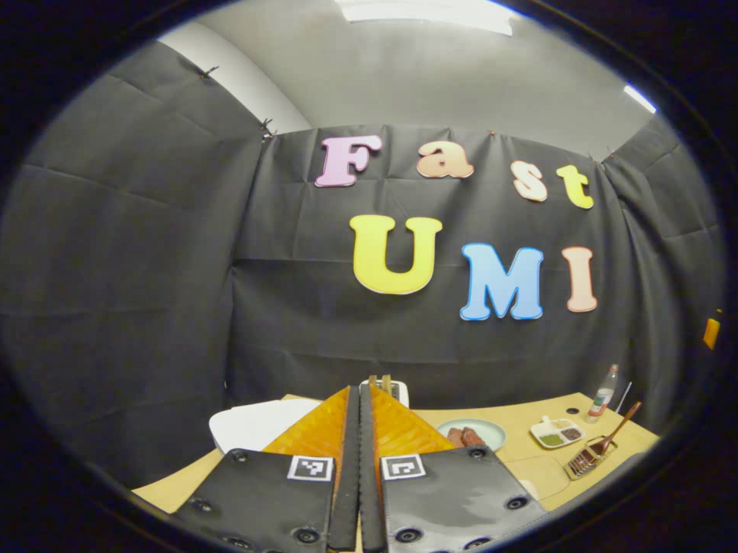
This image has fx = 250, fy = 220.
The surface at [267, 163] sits 1101 millimeters from the camera.
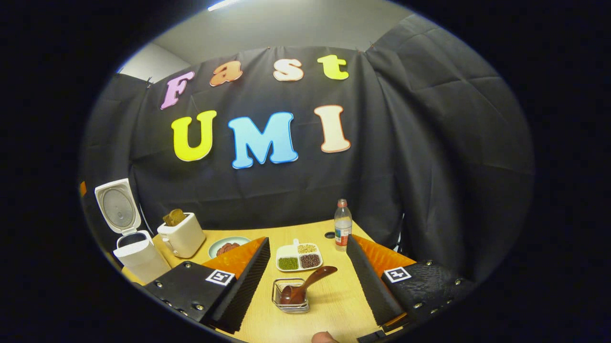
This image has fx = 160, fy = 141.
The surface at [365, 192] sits 783 millimeters from the camera.
